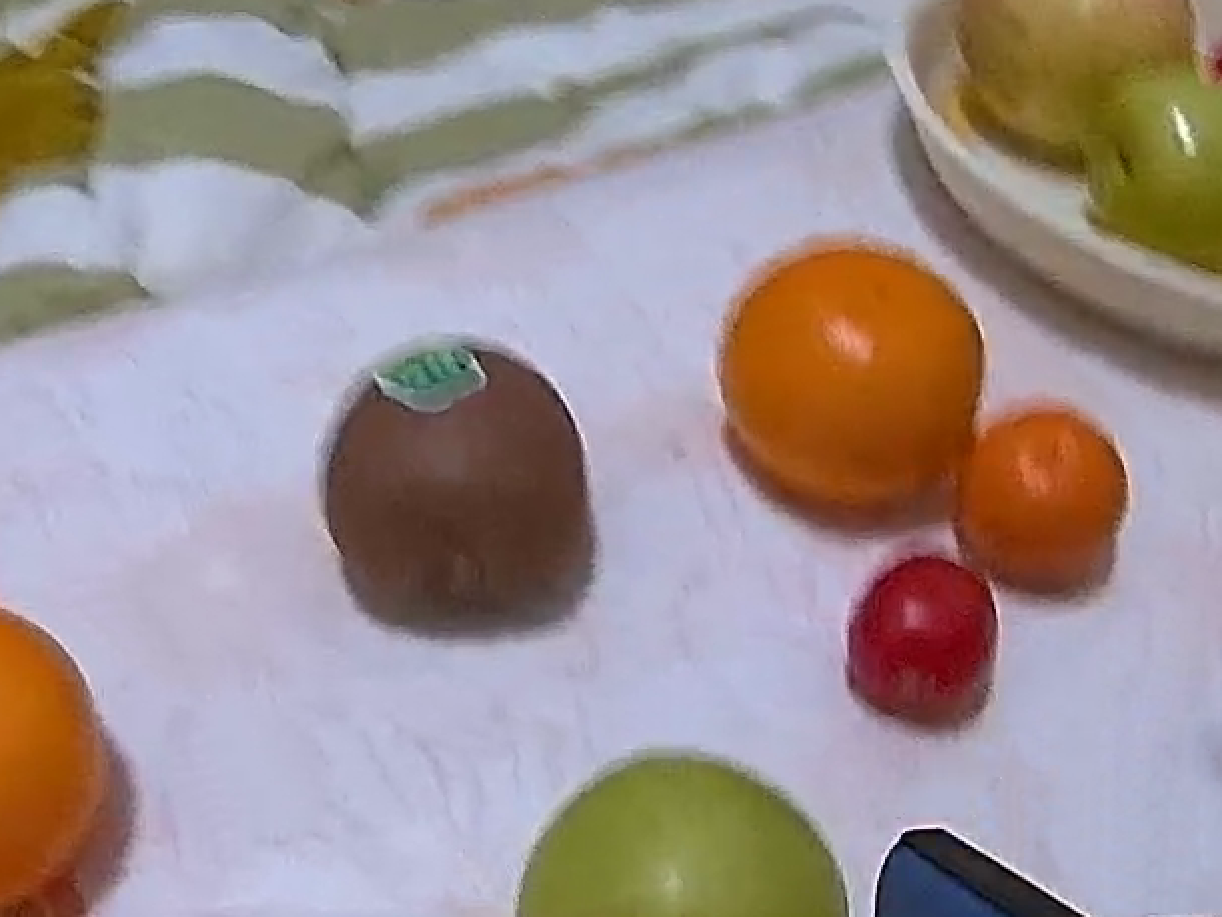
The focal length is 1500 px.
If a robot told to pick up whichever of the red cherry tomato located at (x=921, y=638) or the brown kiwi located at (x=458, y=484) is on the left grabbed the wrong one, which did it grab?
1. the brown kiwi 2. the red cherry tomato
2
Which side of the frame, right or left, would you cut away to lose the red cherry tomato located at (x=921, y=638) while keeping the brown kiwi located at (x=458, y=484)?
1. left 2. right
2
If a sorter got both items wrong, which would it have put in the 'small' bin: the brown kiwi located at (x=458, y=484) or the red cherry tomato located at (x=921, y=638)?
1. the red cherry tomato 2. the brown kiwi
2
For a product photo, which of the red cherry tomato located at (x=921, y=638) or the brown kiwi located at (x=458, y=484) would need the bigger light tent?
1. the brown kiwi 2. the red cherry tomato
1
